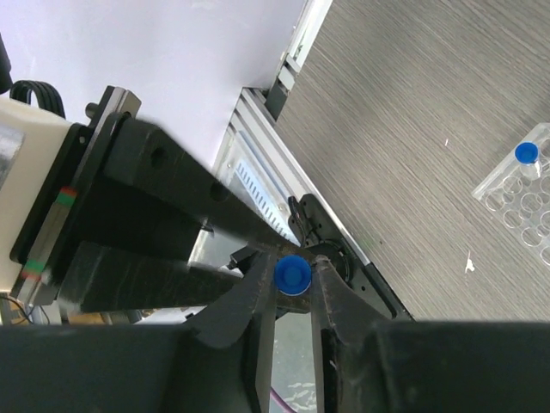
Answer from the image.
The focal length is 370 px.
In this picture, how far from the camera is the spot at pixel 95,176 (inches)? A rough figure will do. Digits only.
5

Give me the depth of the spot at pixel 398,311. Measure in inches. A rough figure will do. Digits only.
17

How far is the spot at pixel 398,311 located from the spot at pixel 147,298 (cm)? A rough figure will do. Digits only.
36

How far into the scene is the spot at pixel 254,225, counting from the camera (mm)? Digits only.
168

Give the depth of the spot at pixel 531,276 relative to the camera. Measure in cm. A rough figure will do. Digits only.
30

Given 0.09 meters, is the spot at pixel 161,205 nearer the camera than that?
no

